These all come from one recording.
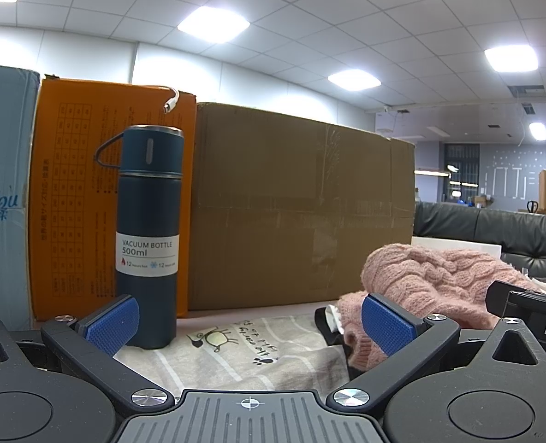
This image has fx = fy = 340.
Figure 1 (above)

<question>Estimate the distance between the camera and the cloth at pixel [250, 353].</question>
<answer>31.7 cm</answer>
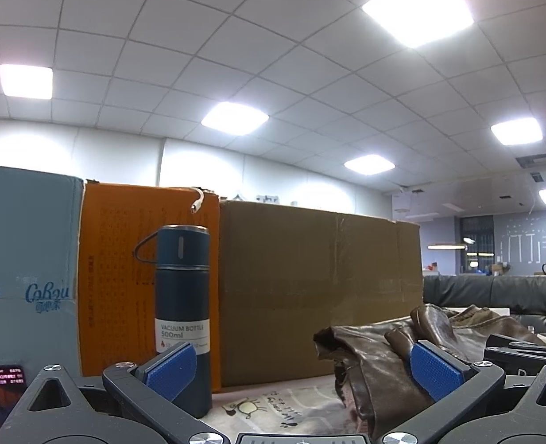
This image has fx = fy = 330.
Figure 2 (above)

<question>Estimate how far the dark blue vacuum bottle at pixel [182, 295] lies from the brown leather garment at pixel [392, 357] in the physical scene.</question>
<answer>22.4 cm</answer>
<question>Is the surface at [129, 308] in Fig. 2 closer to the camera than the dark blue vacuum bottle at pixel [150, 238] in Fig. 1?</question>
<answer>no</answer>
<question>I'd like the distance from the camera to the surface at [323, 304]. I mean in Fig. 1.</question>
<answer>50.8 cm</answer>
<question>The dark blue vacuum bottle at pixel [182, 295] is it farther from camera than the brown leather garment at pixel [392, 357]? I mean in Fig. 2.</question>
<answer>yes</answer>
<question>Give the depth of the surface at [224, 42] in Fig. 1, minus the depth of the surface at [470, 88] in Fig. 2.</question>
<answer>99.4 cm</answer>
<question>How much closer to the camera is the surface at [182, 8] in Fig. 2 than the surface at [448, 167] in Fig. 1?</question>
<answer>375.3 cm</answer>
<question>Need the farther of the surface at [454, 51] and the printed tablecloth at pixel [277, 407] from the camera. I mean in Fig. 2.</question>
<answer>the surface at [454, 51]</answer>
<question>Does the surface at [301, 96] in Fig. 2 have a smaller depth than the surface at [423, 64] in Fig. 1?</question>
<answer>yes</answer>
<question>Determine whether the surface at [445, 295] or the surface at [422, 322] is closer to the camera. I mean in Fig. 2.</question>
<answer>the surface at [422, 322]</answer>
